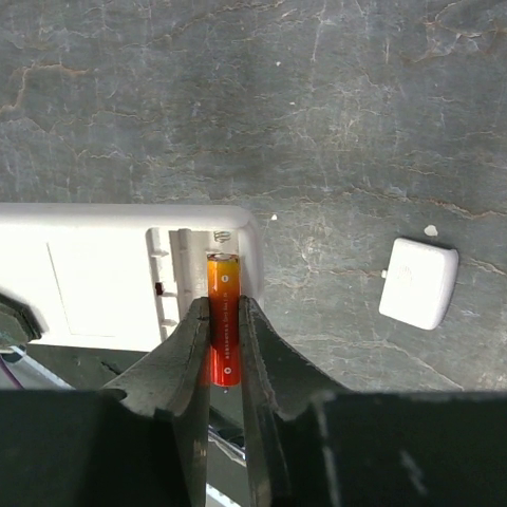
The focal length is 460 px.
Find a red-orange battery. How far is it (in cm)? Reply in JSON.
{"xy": [224, 290], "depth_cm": 14.0}
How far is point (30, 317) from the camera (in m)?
0.164
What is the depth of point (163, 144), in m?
0.342
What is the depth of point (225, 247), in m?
0.144
